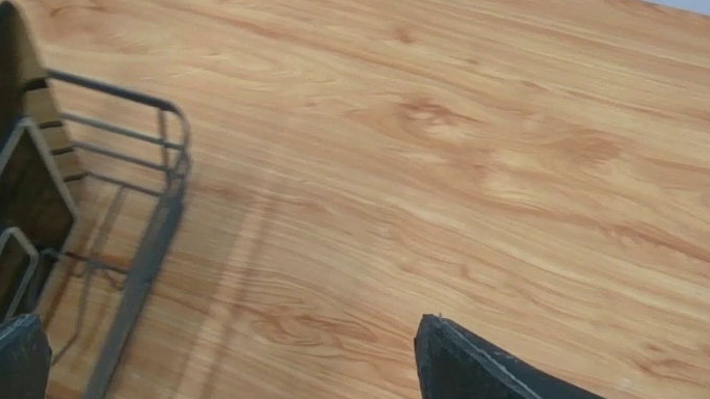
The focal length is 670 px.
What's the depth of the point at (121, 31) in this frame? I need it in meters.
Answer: 0.539 meters
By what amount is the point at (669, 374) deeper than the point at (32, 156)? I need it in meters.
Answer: 0.138 meters
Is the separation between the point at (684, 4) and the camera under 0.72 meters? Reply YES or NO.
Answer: YES
